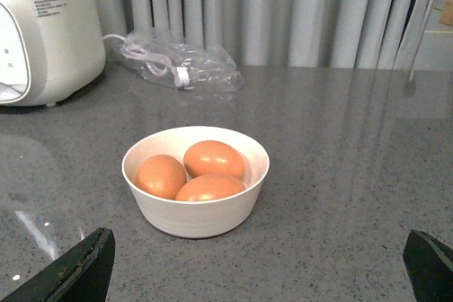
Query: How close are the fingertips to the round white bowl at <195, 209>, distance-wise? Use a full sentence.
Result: The Euclidean distance from the gripper fingertips to the round white bowl at <195, 209> is 15.2 centimetres.
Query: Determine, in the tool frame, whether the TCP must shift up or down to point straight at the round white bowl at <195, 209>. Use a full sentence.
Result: For pointing at the round white bowl at <195, 209>, the required vertical shift in gripper coordinates is down.
